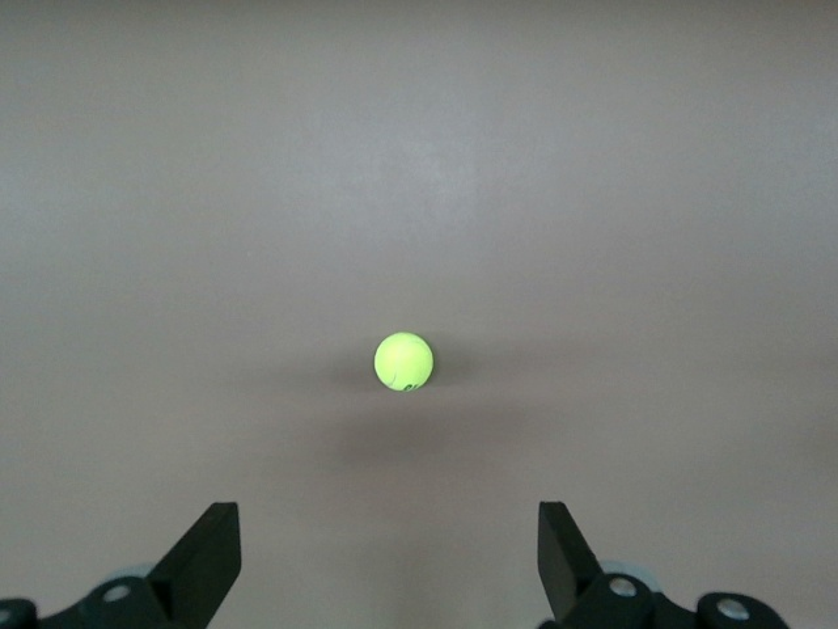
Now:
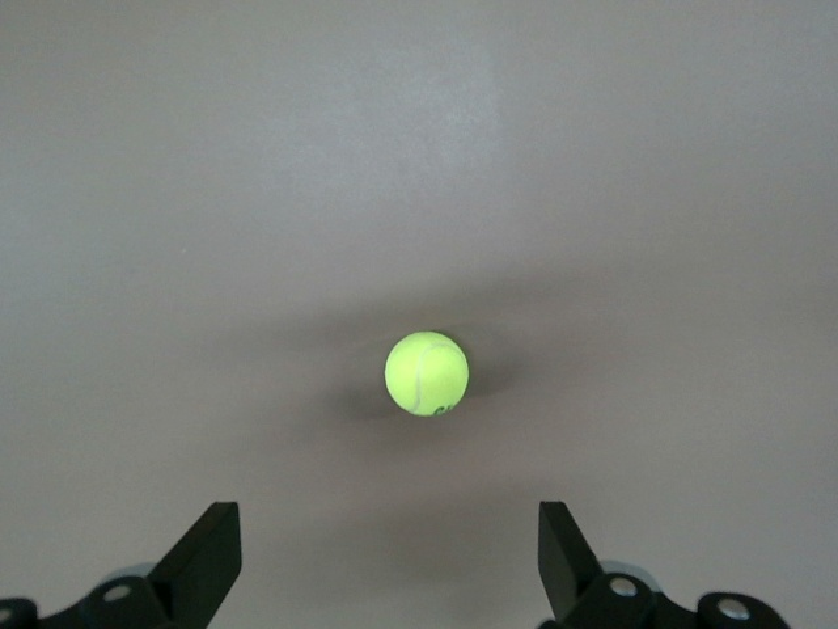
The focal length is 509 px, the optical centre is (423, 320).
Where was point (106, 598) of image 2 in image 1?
on the gripper
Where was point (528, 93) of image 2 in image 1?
[585, 190]
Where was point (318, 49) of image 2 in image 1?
[463, 117]
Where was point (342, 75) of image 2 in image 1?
[472, 139]
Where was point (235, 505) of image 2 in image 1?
on the gripper
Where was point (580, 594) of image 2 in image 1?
on the gripper
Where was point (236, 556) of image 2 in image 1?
on the gripper
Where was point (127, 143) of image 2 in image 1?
[317, 134]
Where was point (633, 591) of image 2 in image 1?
on the gripper
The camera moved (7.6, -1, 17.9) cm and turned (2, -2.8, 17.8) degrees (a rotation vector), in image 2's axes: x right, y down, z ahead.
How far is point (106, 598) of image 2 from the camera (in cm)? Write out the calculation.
In image 1: it moves with the camera, so can't triangulate
Depth ~ 10.2 cm
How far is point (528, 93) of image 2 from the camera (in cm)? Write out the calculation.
In image 1: (585, 190)
Lens distortion: small
Corrected for the turn = (585, 190) rotated by (-2, 2.8, -17.8) degrees = (565, 160)
Disparity in y = 160 - 93 = 67 px
Pixels from centre = 160 - 320 = -160 px
Depth = (focal length * move down - pixels from centre * move ahead) / disparity = (509 * (-1) - (-160) * 17.9) / 67 = (-509 - (-2864)) / 67 = 2355 / 67 = 35.1 cm
